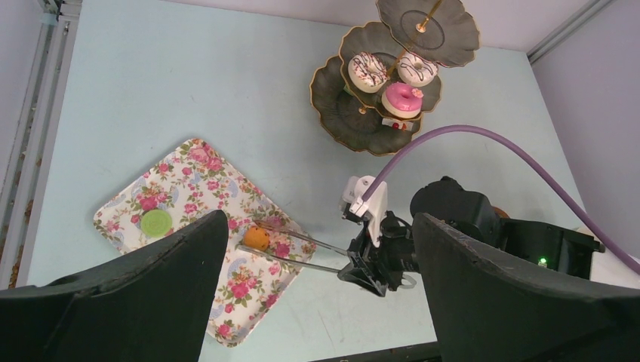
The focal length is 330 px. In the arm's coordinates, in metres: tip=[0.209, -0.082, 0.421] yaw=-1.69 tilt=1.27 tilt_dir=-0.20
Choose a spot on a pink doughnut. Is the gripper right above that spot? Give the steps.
Pink doughnut: pixel (401, 96)
Where the gripper would land: (256, 284)
Error right in the image ≈ 0.207 m
Error up in the image ≈ 0.294 m
Image right, in the arm's axes = (cos(yaw), sin(yaw)) = (cos(-1.69), sin(-1.69)) = (-0.119, -0.993)
Image up, in the arm's axes = (-sin(yaw), cos(yaw)) = (0.993, -0.119)
Move = error right × image right + error up × image up = 0.207 × (-0.119, -0.993) + 0.294 × (0.993, -0.119) = (0.267, -0.241) m
Goal = tip + move = (0.209, -0.082) + (0.267, -0.241) = (0.476, -0.323) m
Distance to move = √(0.267² + (-0.241)²) = 0.360 m
Lined up (within 0.02 m)? 0.360 ≥ 0.02, so no
